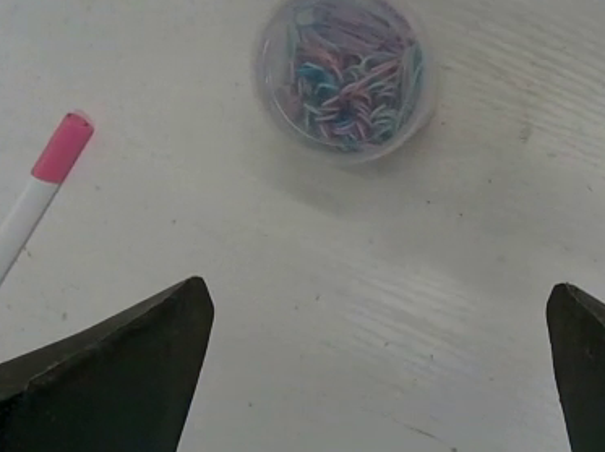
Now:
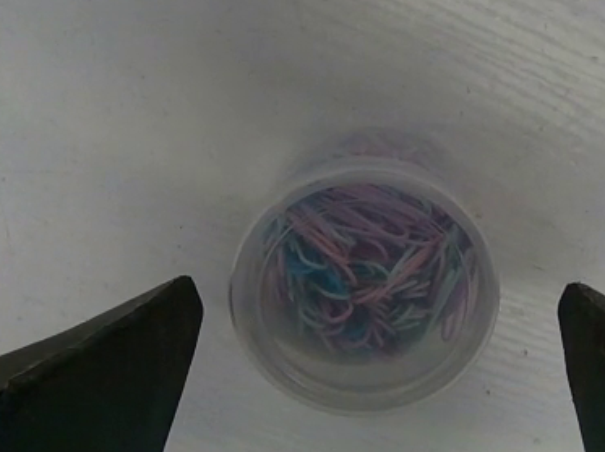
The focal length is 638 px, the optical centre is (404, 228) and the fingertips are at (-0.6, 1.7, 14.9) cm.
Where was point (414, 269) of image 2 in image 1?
[385, 72]
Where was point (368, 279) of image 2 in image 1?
[353, 80]
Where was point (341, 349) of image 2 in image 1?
[334, 135]
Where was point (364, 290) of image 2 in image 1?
[348, 84]
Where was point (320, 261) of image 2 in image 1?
[319, 64]
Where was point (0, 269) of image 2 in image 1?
[113, 120]
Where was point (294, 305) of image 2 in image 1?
[302, 99]
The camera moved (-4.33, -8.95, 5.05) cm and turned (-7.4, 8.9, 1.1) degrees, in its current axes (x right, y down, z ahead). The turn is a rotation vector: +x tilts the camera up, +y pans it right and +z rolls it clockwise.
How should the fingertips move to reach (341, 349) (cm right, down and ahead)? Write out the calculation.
In image 1: (334, 135)
Lens distortion: small
With the camera's turn undone = (334, 135) rotated by (7.4, -8.9, -1.1) degrees = (225, 47)
Shift in y = 47 - 349 = -302 px
Pixels from centre = 47 - 228 = -181 px
Depth = (focal length × move down - pixels from centre × move ahead) / shift = (638 × (-8.95) - (-181) × 5.05) / (-302) = (-5710.1 - (-914.05)) / (-302) = -4796.05 / (-302) = 15.9 cm
Right of the camera = (x - centre x) × depth / focal length = (341 - 404) × 15.9 / 638 = -1.6 cm
Down from the camera = (y - centre y) × depth / focal length = (349 - 228) × 15.9 / 638 = 3.0 cm
From the fingertips = (right, down, depth) - fingertips = (-1.6, 3.0, 15.9) - (-0.6, 1.7, 14.9) = (-1.0, 1.3, 1.0) cm
Is that point where the fingertips would close? maybe
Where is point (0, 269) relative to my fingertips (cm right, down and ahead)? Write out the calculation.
In image 1: (113, 120)
Lens distortion: small
With the camera's turn undone = (113, 120) rotated by (7.4, -8.9, -1.1) degrees = (-33, 26)
Shift in y = 26 - 269 = -243 px
Pixels from centre = 26 - 228 = -202 px
Depth = (focal length × move down - pixels from centre × move ahead) / shift = (638 × (-8.95) - (-202) × 5.05) / (-243) = (-5710.1 - (-1020.1)) / (-243) = -4690 / (-243) = 19.3 cm
Right of the camera ≈ -12.4 cm
Down from the camera ≈ 1.3 cm
From the fingertips = (right, down, depth) - fingertips = (-12.4, 1.3, 19.3) - (-0.6, 1.7, 14.9) = (-11.8, -0.4, 4.4) cm
Is that point where the fingertips would close? no
